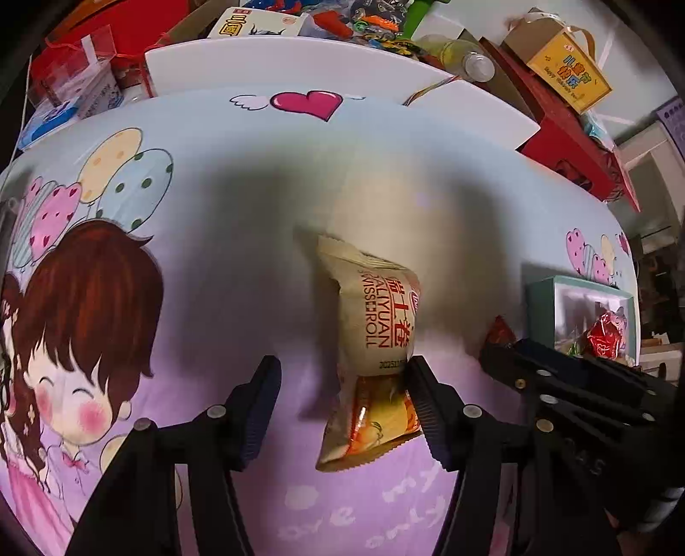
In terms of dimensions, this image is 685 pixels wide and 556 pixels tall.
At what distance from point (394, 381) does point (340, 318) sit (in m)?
0.033

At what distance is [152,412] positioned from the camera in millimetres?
101

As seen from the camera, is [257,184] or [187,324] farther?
[257,184]

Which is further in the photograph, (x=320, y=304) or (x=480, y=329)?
(x=480, y=329)

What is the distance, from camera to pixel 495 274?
0.553 feet

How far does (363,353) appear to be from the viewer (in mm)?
98

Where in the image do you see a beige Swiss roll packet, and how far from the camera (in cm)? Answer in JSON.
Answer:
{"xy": [370, 338], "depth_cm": 10.0}

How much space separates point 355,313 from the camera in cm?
10.1

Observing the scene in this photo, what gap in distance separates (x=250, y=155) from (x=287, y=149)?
23mm

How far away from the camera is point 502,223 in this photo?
0.182 metres

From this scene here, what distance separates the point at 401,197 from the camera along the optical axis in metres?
0.159

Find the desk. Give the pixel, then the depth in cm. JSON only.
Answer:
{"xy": [240, 222], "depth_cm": 13.1}

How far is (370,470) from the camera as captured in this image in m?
0.124

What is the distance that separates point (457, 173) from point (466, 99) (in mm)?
93

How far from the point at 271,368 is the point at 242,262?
0.194ft

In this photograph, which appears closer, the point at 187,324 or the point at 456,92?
the point at 187,324

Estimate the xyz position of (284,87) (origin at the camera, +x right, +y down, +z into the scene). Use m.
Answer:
(-0.045, -0.164, 0.158)

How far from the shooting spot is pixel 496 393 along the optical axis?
0.152 m

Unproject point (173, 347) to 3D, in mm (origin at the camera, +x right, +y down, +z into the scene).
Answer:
(-84, 27, 111)
